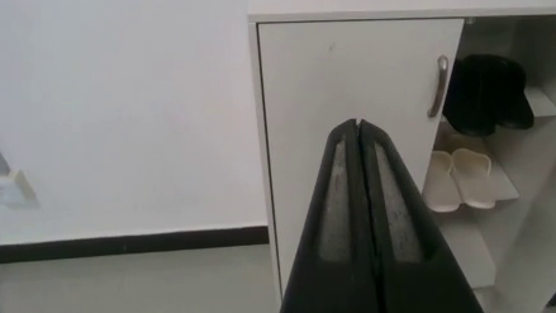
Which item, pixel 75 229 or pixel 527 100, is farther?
pixel 75 229

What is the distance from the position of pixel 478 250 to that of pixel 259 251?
466 mm

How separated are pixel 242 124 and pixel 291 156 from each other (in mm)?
285

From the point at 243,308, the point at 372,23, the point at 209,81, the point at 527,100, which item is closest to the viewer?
the point at 372,23

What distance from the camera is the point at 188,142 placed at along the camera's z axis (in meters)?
0.77

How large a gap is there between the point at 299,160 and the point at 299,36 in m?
0.15

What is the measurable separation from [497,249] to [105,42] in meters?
0.75

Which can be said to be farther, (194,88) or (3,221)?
(3,221)

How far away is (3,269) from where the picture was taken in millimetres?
964

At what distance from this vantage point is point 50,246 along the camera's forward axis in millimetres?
938

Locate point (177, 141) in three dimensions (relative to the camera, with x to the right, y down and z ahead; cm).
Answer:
(-17.7, -2.8, 77.1)

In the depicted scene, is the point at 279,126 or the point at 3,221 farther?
the point at 3,221

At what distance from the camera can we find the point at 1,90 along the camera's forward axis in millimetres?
697

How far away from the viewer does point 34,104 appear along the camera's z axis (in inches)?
28.14

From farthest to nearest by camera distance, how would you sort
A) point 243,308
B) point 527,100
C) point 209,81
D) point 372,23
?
point 243,308 → point 209,81 → point 527,100 → point 372,23

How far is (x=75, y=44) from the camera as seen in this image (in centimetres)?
64.8

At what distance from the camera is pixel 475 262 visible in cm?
76.5

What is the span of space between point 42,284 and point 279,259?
0.60 m

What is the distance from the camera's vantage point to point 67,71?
676 millimetres

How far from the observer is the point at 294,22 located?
376mm

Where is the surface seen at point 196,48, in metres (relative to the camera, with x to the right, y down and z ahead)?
(-0.122, -0.166, 0.654)

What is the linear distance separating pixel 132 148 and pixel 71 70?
0.17 m

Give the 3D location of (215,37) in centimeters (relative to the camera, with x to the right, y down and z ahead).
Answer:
(-9.2, -18.1, 64.2)
